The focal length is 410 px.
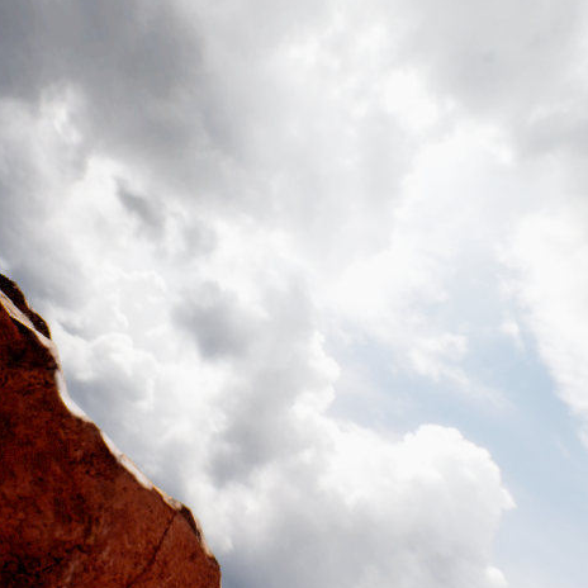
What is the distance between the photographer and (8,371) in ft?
44.8

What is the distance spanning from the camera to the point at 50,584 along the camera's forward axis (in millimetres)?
13471

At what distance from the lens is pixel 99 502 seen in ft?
45.8

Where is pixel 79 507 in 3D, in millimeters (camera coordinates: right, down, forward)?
(-7319, 7198, 13680)

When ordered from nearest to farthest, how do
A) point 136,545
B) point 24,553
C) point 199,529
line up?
1. point 24,553
2. point 136,545
3. point 199,529

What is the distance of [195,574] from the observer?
1787cm

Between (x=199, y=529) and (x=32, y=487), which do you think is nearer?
(x=32, y=487)

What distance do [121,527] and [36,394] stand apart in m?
5.68

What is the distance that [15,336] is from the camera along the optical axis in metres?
13.8

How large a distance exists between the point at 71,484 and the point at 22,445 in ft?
6.94

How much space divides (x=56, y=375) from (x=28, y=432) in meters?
1.98

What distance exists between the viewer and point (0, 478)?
13.1m

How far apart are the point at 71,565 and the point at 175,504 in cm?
416

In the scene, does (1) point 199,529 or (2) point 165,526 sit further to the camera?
(1) point 199,529

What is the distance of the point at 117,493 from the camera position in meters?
14.2

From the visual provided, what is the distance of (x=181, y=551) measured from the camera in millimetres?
17025

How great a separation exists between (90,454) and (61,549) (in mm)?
3150

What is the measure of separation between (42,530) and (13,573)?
1681 mm

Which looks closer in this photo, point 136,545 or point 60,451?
point 60,451

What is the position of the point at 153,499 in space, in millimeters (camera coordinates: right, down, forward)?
(-5422, 7851, 15605)

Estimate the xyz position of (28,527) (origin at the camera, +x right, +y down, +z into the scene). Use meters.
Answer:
(-8.72, 7.62, 13.16)

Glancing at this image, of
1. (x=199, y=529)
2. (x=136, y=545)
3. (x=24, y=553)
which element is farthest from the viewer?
(x=199, y=529)

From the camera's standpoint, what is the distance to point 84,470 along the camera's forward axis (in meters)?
13.8
